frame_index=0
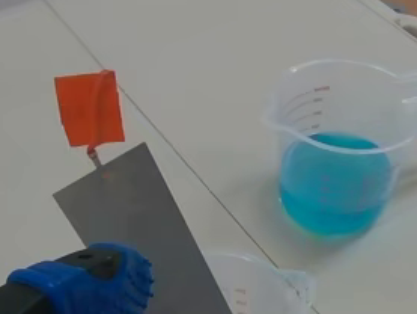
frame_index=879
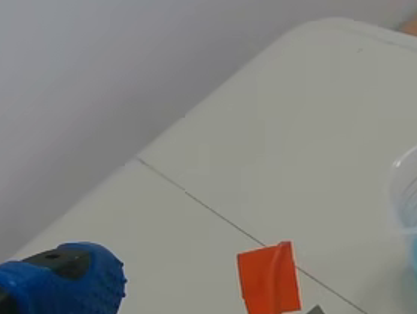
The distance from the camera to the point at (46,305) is 3.7 in.
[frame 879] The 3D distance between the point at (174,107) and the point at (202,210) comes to 12.0 in.
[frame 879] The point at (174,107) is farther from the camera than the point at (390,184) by 18.3 in.
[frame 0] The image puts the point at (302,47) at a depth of 21.3 in.
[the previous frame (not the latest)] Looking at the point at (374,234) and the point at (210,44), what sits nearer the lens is the point at (374,234).
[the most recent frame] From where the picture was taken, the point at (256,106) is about 23.8 in away.
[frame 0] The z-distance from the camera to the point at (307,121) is 16.2 in.
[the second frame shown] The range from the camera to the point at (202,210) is 20.5 in.
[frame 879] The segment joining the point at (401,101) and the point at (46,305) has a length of 18.8 in.
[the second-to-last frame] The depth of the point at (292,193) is 14.8 in.
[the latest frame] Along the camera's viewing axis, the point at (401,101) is 20.6 in out.
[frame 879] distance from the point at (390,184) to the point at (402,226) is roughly 1.1 in
